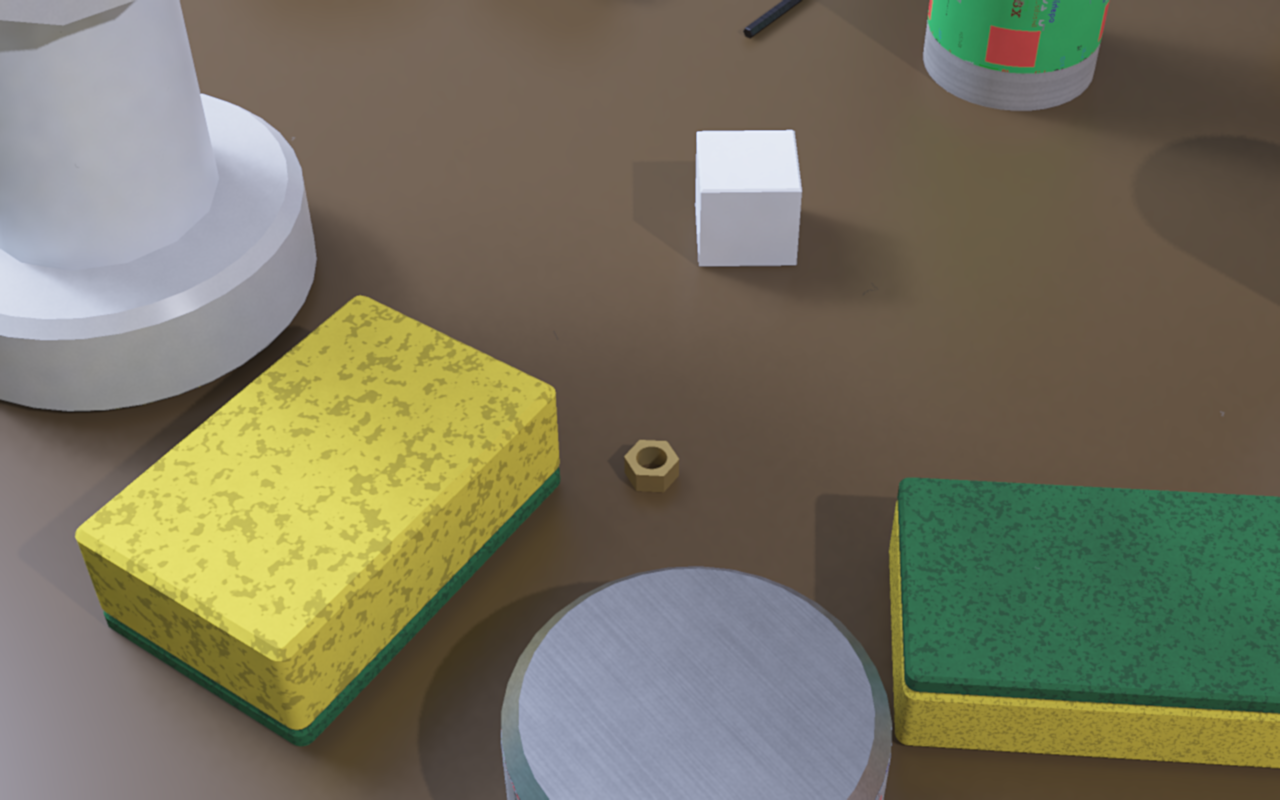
[request] Depth to the spot at (890, 574), please. Reply in plain English.
[reply] 43.8 centimetres from the camera.
[request] Which of these is closer to the viewer: the cube @ (747, 198) or the sponge @ (324, 515)? Reply in plain English.
[reply] Should be the sponge.
[request] How far is the sponge @ (324, 515) located from the nut @ (651, 456)? Reply in plain English.
[reply] ~9.9 centimetres
